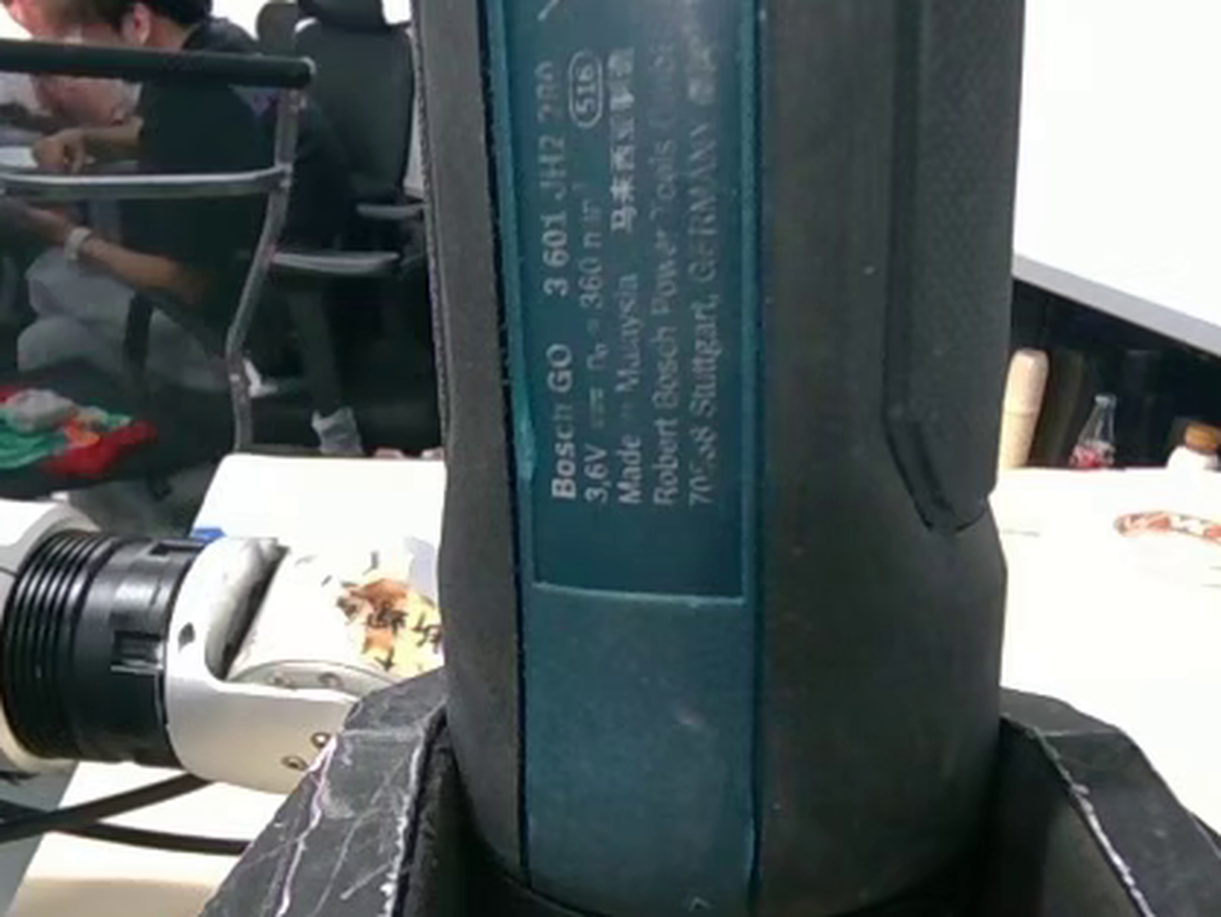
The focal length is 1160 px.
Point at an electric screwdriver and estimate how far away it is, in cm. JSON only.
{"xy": [720, 255], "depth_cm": 6.0}
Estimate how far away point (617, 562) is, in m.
0.065
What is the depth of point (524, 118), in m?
0.061
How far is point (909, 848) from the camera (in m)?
0.072
